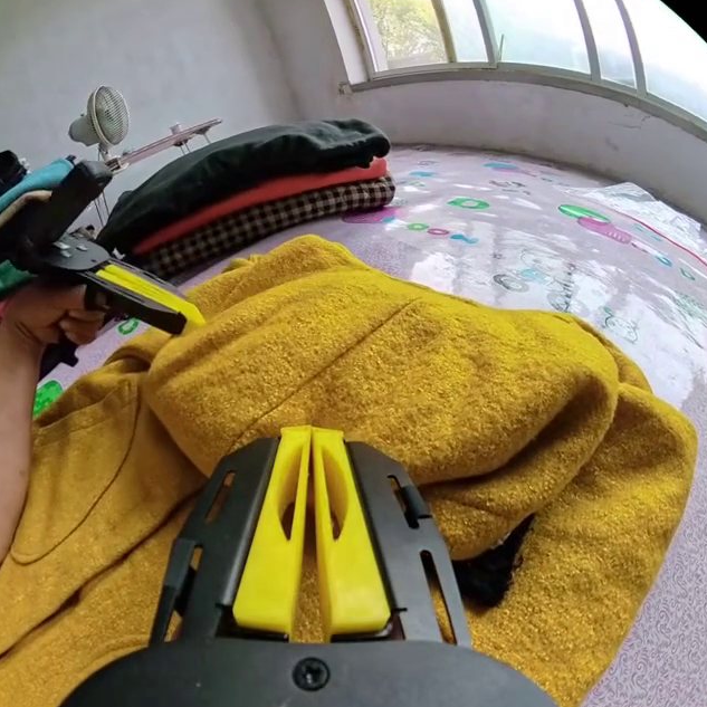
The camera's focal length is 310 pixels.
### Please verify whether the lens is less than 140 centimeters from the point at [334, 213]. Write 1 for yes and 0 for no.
1

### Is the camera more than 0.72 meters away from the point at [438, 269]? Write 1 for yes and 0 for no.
0

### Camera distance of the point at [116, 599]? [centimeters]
12.2

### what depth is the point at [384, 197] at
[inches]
25.4

